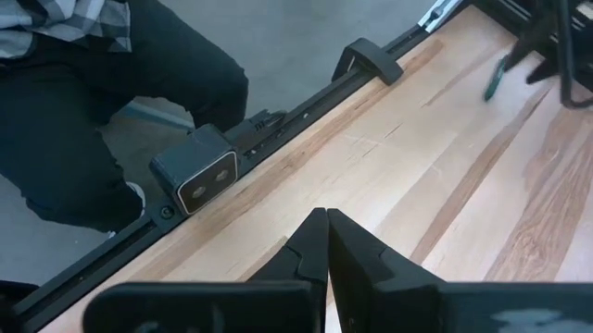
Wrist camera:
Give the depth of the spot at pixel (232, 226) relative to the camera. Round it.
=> 22 centimeters
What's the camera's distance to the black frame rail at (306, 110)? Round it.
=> 27 centimeters
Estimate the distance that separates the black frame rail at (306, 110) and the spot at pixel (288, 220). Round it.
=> 10 centimeters
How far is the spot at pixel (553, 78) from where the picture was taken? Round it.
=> 36 centimeters
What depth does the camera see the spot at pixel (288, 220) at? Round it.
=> 23 centimeters
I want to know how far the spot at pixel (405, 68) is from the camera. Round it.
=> 32 centimeters
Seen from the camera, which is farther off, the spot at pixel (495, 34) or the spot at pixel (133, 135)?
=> the spot at pixel (133, 135)
